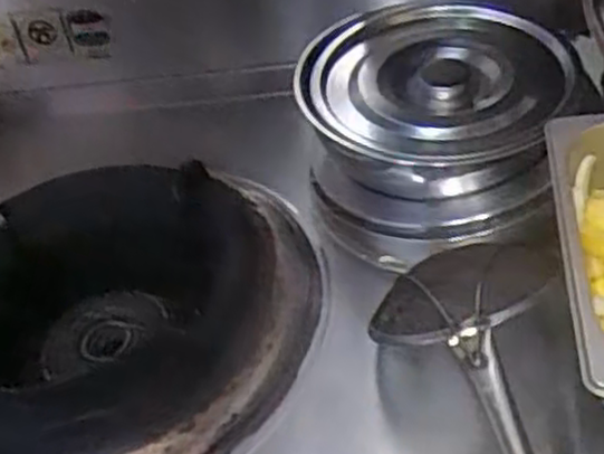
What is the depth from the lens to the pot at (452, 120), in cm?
90.1
